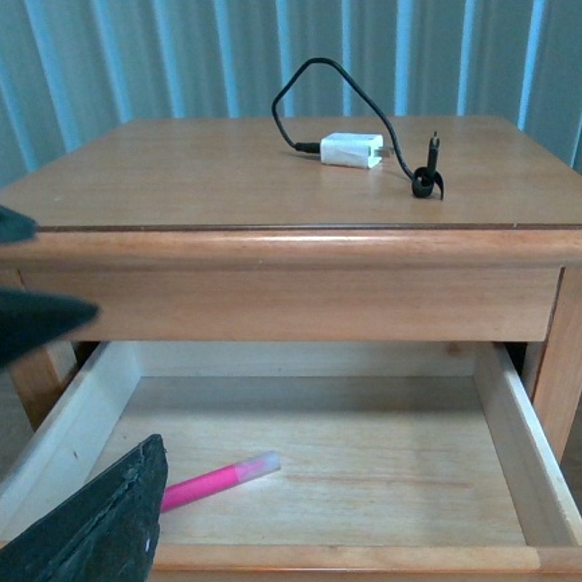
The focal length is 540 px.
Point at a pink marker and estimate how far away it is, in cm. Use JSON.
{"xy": [218, 481], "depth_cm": 41.6}
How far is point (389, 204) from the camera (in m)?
0.376
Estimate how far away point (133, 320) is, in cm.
38.6
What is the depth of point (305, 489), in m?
0.415
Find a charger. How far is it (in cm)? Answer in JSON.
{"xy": [352, 149], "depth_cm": 46.1}
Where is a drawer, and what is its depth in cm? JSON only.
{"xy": [307, 557], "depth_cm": 24.6}
